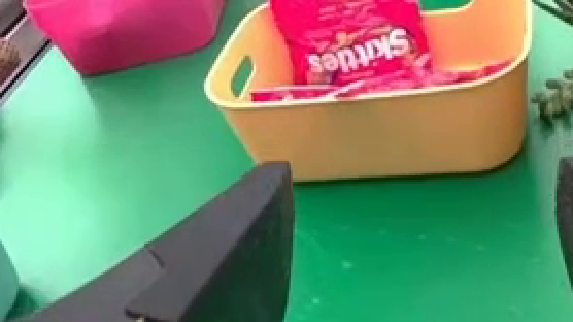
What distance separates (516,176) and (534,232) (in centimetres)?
3.5

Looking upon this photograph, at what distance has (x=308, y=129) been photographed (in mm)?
301

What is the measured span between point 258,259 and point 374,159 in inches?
8.96

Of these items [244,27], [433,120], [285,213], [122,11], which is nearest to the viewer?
[285,213]

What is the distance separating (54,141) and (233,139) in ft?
0.450

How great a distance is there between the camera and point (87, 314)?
0.213ft

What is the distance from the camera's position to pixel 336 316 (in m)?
0.277

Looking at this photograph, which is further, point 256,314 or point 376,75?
point 376,75

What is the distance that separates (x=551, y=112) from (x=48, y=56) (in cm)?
42.0

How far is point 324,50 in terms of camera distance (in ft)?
1.224

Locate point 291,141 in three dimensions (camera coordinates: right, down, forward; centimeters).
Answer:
(0.3, -0.9, 31.2)

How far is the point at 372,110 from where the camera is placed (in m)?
0.283

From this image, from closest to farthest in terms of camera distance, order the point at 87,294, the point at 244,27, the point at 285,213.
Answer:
the point at 87,294, the point at 285,213, the point at 244,27

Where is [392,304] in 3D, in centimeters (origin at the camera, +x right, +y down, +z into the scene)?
(4.3, 5.7, 27.2)

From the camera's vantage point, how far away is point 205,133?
0.410m

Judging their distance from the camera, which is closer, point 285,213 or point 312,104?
point 285,213

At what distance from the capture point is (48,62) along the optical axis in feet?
1.844

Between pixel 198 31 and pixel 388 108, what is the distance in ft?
0.796

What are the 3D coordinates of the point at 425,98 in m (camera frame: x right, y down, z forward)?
(0.057, -0.026, 0.269)

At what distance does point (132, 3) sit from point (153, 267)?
41.8 centimetres

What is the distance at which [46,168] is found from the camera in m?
0.436

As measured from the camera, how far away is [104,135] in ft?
1.462
